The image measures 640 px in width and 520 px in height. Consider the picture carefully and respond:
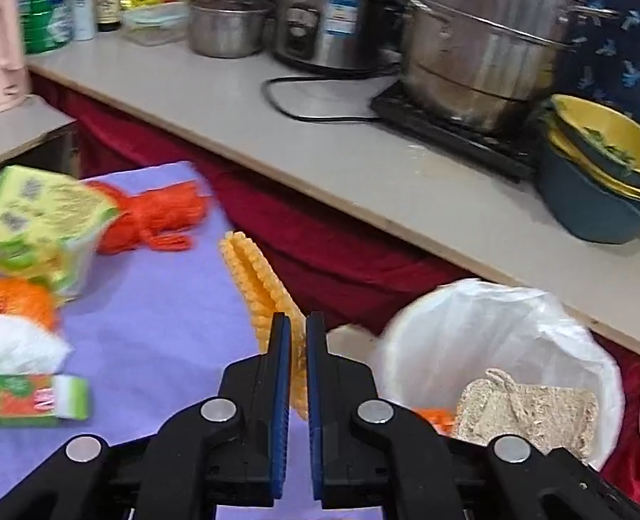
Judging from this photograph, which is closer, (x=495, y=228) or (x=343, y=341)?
(x=495, y=228)

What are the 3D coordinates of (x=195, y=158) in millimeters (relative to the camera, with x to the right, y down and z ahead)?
(-204, -163, 685)

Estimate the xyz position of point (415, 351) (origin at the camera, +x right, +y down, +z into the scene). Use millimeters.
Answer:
(107, 103, 481)

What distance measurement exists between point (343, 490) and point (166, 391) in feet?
1.029

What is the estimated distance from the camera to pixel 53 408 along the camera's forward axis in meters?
0.279

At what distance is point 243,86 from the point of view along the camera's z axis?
731 millimetres

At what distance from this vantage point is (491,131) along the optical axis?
0.631 meters

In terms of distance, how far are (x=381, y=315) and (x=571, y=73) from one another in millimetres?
693

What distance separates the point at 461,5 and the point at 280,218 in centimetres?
41.8

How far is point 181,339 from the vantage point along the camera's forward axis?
1.262 ft

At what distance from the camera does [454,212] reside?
541 mm

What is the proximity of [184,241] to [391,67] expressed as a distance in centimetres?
70.5

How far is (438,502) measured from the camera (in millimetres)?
57

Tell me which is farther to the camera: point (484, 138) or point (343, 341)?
point (343, 341)

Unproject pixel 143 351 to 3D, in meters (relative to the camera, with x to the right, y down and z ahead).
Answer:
(-0.155, 0.085, 0.366)

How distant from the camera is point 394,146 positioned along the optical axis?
644 millimetres

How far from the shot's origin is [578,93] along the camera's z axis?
80.9cm

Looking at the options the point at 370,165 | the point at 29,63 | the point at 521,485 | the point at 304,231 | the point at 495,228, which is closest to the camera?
the point at 521,485

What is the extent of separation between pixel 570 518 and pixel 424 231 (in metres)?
0.463

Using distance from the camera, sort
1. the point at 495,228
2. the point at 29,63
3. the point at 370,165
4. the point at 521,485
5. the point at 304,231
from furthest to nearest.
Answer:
the point at 29,63 > the point at 304,231 > the point at 370,165 > the point at 495,228 > the point at 521,485

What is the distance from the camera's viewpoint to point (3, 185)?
353 mm

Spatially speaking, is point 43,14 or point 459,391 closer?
point 459,391

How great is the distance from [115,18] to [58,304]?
0.864m
